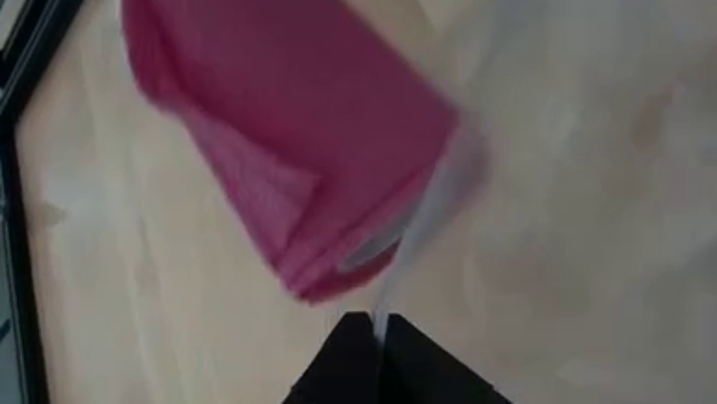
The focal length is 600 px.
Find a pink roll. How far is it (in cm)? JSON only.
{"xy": [319, 121], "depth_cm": 11.0}
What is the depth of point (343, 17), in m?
0.117
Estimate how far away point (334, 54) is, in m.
0.114
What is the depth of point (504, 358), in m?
0.239
